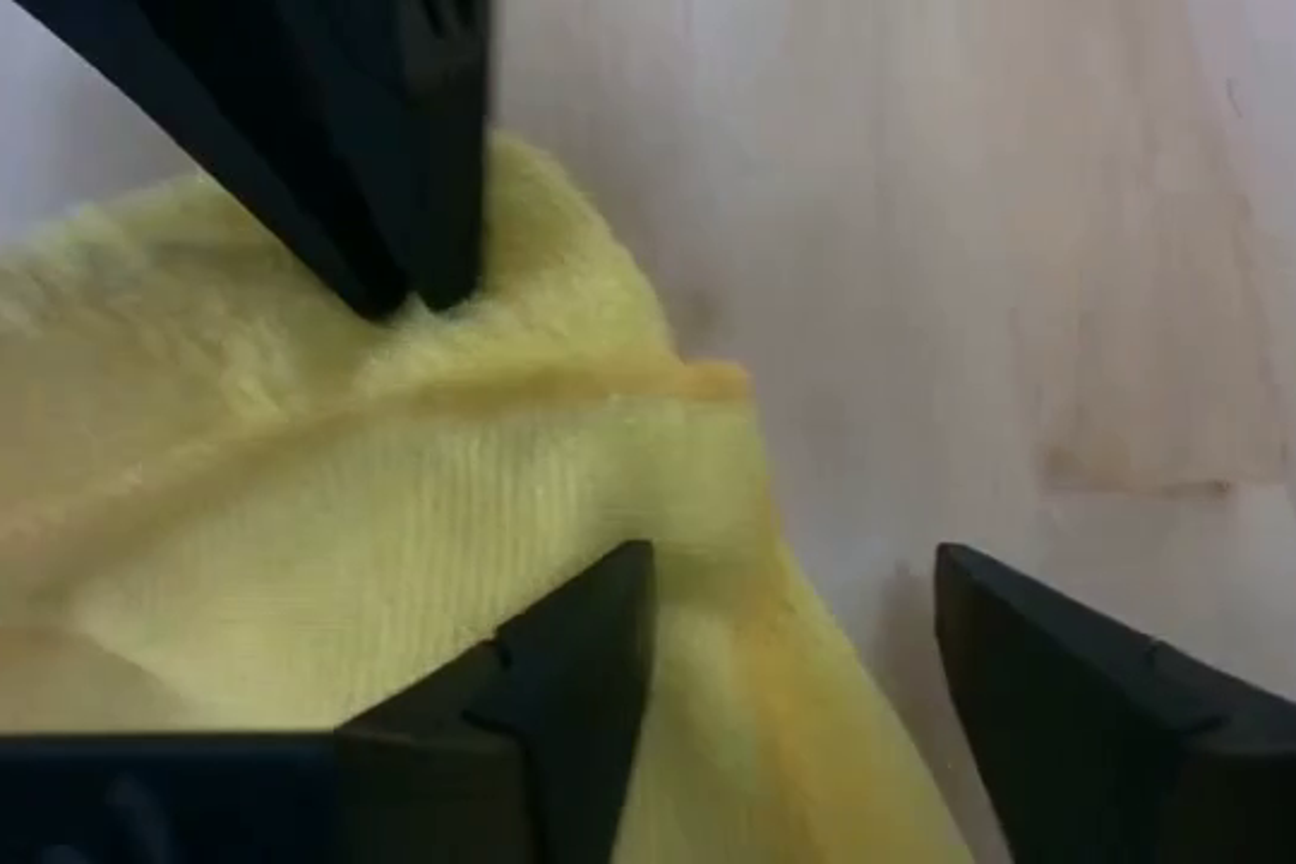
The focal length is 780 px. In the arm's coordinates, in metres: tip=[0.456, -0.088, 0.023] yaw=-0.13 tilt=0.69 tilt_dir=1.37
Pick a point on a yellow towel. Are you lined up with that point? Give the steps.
Yellow towel: at (277, 490)
Where the gripper would land if it went straight down: (794, 577)
Gap right in the image ≈ -0.072 m
Gap up in the image ≈ 0.011 m
Image right, in the arm's axes = (cos(yaw), sin(yaw)) = (cos(-0.13), sin(-0.13)) = (0.992, -0.130)
Image up, in the arm's axes = (-sin(yaw), cos(yaw)) = (0.130, 0.992)
Move = gap right × image right + gap up × image up = -0.072 × (0.992, -0.130) + 0.011 × (0.130, 0.992) = (-0.070, 0.020) m
Target = tip + move = (0.456, -0.088) + (-0.070, 0.020) = (0.386, -0.068) m
Length of the move = √((-0.070)² + 0.020²) = 0.073 m
Lined up (within 0.02 m)? 0.073 ≥ 0.02, so no
